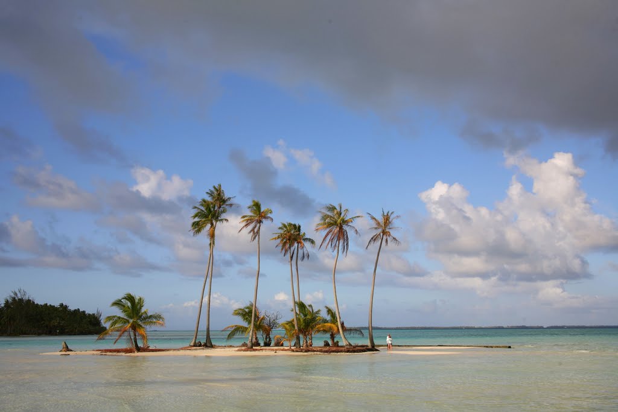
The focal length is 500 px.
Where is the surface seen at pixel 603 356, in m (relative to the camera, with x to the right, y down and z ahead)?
(26.90, 13.80, 46.06)

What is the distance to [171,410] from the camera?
17297 mm

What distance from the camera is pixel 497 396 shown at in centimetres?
2048

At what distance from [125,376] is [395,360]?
69.5 feet

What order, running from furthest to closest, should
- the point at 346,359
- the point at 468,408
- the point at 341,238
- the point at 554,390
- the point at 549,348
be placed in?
the point at 549,348 > the point at 341,238 > the point at 346,359 > the point at 554,390 > the point at 468,408

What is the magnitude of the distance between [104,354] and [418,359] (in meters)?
30.8

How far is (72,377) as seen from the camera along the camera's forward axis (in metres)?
28.5

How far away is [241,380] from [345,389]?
21.6ft

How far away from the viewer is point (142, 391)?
2212cm

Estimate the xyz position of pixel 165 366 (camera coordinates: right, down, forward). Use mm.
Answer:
(-10036, 11193, 35125)

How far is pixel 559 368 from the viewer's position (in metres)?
33.5

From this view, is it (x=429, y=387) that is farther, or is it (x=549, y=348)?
(x=549, y=348)

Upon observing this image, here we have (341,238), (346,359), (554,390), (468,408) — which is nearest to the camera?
(468,408)

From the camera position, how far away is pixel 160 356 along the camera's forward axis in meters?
46.3

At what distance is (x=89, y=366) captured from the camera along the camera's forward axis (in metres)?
36.5

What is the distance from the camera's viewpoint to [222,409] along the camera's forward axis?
17375 mm

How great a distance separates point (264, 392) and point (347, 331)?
3303 centimetres

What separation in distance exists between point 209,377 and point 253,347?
27919 mm

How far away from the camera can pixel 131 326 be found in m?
48.9

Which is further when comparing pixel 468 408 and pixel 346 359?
pixel 346 359

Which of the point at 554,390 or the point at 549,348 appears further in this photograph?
the point at 549,348

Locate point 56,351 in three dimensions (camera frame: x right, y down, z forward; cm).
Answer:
(-2914, 1685, 5812)

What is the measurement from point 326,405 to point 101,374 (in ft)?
59.1
